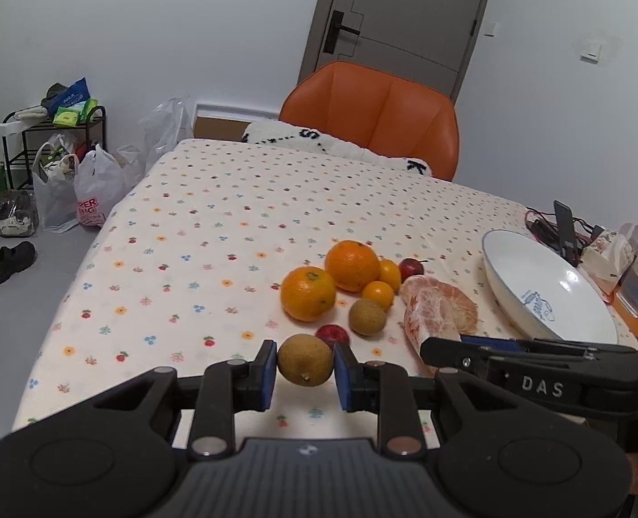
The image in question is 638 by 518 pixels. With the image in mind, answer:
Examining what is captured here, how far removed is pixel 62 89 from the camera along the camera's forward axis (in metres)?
1.18

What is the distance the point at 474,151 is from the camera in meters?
1.52

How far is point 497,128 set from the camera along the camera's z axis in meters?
1.35

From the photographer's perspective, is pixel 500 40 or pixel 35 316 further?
pixel 500 40

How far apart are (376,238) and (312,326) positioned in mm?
153

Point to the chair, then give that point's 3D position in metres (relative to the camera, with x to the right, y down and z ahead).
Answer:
(373, 110), at (0.152, -0.407, 0.839)

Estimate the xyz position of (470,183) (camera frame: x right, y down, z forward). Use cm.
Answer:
(77.8, -39.3, 155.5)

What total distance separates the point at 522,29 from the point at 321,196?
1.57 m

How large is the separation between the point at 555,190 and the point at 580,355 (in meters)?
1.19

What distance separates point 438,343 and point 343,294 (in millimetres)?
102

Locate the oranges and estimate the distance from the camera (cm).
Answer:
(308, 294), 21.5 cm

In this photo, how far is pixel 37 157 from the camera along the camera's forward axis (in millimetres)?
1136

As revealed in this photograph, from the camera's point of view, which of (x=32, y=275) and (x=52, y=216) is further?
(x=52, y=216)

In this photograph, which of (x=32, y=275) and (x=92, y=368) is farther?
(x=32, y=275)

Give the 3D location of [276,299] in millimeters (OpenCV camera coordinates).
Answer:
(-31, 30, 242)

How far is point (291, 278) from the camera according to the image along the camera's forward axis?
222 millimetres

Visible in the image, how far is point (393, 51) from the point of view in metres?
1.47

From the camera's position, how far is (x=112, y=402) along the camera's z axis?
0.224 ft

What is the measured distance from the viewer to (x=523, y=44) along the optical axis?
109.1 centimetres

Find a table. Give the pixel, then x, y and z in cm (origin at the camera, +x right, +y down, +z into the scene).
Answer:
(203,248), at (-9.7, -0.9, 26.9)
